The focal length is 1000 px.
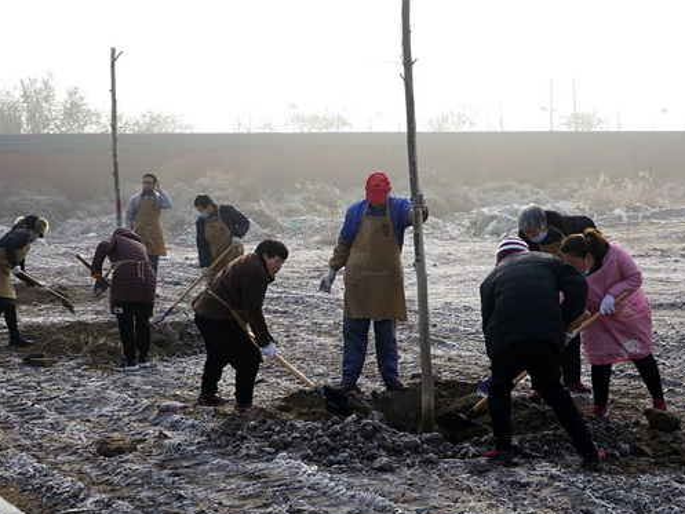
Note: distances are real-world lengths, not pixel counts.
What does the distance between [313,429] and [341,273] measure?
451 inches

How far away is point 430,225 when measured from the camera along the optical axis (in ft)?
93.3

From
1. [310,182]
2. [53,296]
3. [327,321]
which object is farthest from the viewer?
[310,182]

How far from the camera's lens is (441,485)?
5.15m

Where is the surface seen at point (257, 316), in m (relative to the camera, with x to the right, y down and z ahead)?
(-0.56, 0.39, 6.53)

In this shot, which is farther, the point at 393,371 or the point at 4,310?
the point at 4,310

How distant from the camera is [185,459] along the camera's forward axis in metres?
5.76

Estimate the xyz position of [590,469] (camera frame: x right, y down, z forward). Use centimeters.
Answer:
(132, 113, 534)

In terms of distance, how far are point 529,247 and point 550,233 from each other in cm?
33

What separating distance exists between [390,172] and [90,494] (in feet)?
114

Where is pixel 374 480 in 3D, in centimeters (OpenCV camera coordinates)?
(17, 118, 528)

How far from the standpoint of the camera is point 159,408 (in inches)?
274

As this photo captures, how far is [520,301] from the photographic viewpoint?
542cm

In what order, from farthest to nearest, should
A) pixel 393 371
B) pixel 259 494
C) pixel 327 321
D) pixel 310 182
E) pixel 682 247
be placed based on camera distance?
pixel 310 182
pixel 682 247
pixel 327 321
pixel 393 371
pixel 259 494

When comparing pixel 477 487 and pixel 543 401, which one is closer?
pixel 477 487

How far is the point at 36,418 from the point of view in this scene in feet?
22.8

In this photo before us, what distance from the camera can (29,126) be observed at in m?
48.9

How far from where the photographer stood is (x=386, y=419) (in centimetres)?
667

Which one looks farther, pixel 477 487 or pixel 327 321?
pixel 327 321

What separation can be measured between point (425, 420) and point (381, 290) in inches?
44.5

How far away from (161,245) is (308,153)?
1046 inches

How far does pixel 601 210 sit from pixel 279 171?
1220 cm

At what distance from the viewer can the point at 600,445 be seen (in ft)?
18.7
